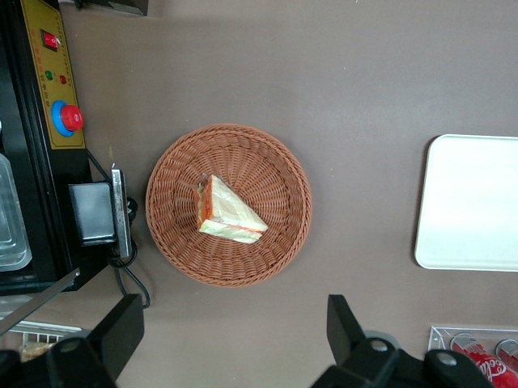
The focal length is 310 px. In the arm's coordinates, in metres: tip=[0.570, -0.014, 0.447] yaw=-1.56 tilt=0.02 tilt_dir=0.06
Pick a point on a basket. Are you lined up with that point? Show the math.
Basket: pixel (279, 234)
Where the gripper would land: (253, 193)
Error right in the picture ≈ 0.047 m
Error up in the picture ≈ -0.081 m
Picture right, in the arm's axes = (cos(yaw), sin(yaw)) = (cos(-1.56), sin(-1.56)) = (0.011, -1.000)
Picture up, in the arm's axes = (-sin(yaw), cos(yaw)) = (1.000, 0.011)
Move = error right · picture right + error up · picture up = 0.047 · (0.011, -1.000) + (-0.081) · (1.000, 0.011) = (-0.080, -0.048) m
New position = tip + move = (0.570, -0.014) + (-0.080, -0.048) = (0.490, -0.062) m
Distance to move = √((-0.080)² + (-0.048)²) = 0.093 m
Lined up (within 0.02 m)? 0.093 ≥ 0.02, so no
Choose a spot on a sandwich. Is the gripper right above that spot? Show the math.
Sandwich: pixel (227, 212)
Where the gripper would land: (253, 193)
Error right in the picture ≈ -0.040 m
Error up in the picture ≈ -0.019 m
Picture right, in the arm's axes = (cos(yaw), sin(yaw)) = (cos(-1.56), sin(-1.56)) = (0.011, -1.000)
Picture up, in the arm's axes = (-sin(yaw), cos(yaw)) = (1.000, 0.011)
Move = error right · picture right + error up · picture up = -0.040 · (0.011, -1.000) + (-0.019) · (1.000, 0.011) = (-0.019, 0.040) m
New position = tip + move = (0.570, -0.014) + (-0.019, 0.040) = (0.551, 0.026) m
Distance to move = √((-0.019)² + 0.040²) = 0.044 m
Lined up (within 0.02 m)? 0.044 ≥ 0.02, so no
